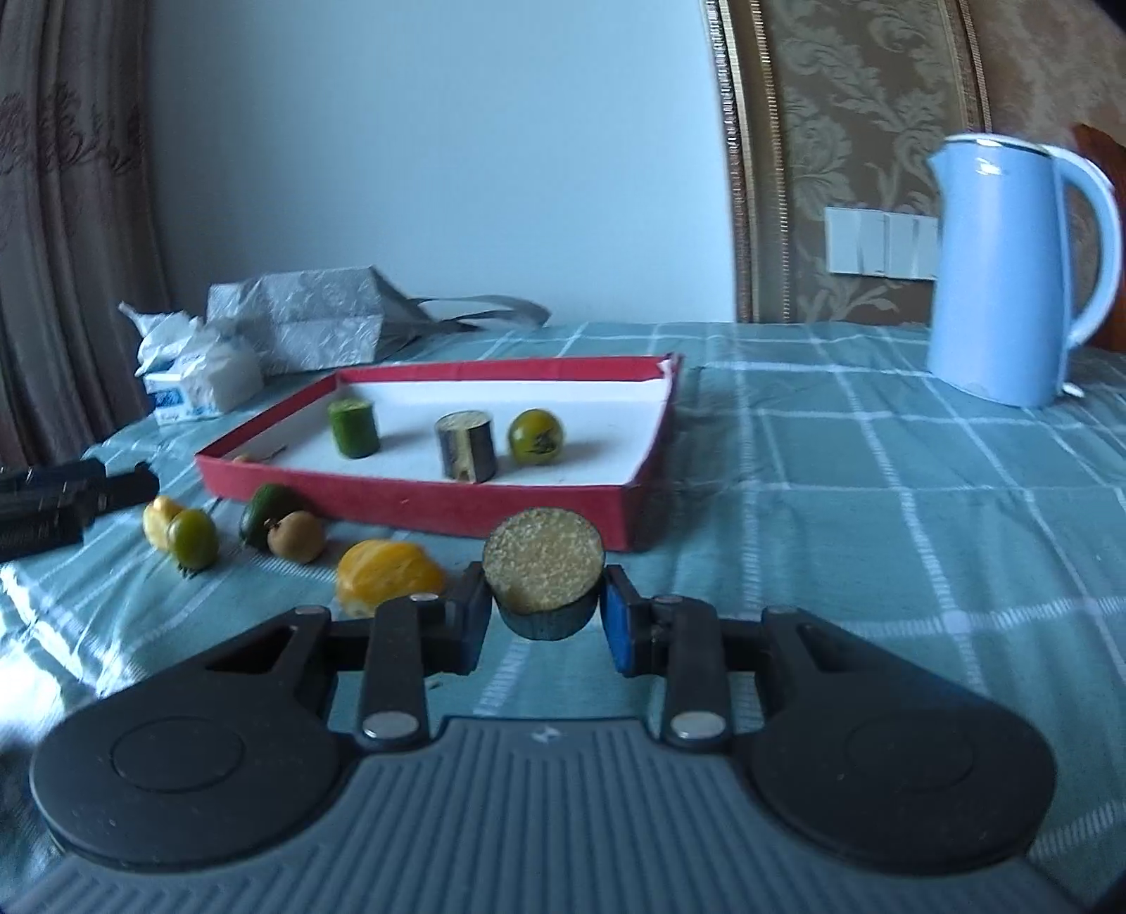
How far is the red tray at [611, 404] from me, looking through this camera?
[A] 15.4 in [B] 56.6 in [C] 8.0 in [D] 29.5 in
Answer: A
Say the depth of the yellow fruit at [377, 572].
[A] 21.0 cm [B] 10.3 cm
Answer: A
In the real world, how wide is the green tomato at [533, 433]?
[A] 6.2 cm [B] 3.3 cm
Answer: B
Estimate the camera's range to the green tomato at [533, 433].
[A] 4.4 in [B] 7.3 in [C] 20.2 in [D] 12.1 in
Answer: D
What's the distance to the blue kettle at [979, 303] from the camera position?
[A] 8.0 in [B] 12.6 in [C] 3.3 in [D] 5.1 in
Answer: B
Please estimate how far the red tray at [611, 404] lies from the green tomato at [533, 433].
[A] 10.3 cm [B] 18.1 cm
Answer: A
